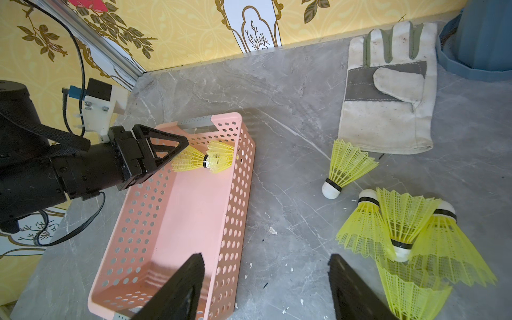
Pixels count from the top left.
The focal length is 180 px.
**How do I get my jaws over to the glove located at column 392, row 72? Need all three directions. I need it in cm. Use signs: + is right and up and forward.**
+23.0, +7.6, +29.3

**How far are you from the pink perforated plastic storage box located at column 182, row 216? Measure from the fingertips. I need it in cm.**
31.9

**would 20cm of forward travel leave the gripper short of the neon yellow plastic shuttlecock located at column 408, row 211
Answer yes or no.**
No.

**Give the lateral move that would center the gripper on the neon yellow plastic shuttlecock located at column 408, row 211. I need it in cm. Count right as positive.**
+16.4

